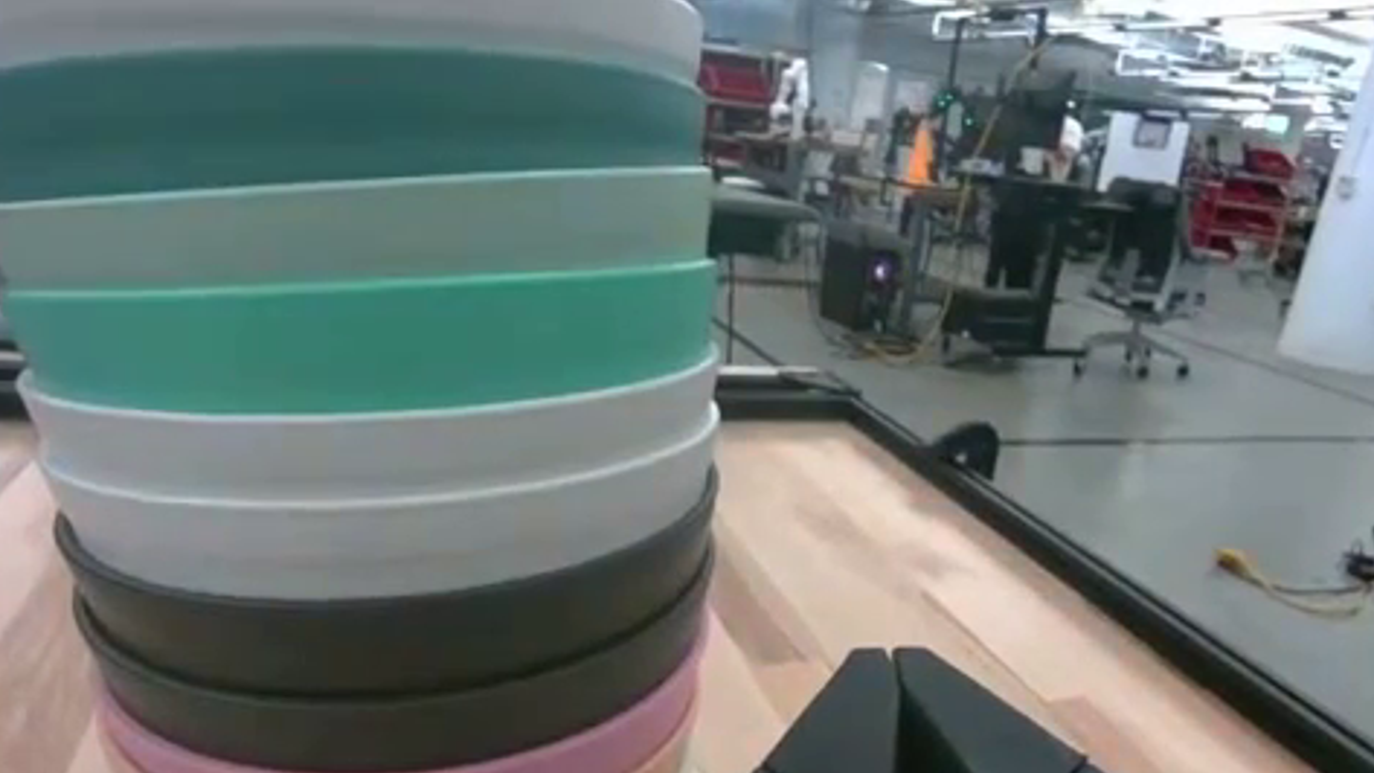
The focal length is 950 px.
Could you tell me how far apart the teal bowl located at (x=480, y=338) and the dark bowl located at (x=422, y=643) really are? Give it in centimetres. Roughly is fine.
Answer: 6cm
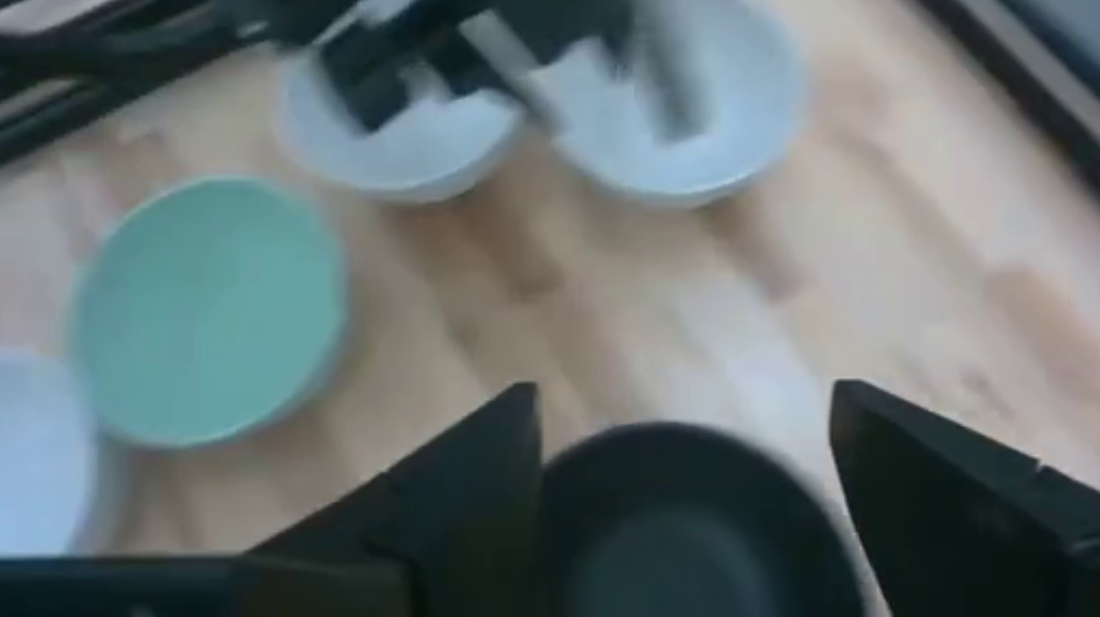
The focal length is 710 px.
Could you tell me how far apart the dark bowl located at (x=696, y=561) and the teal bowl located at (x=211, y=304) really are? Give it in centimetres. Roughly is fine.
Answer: 32cm
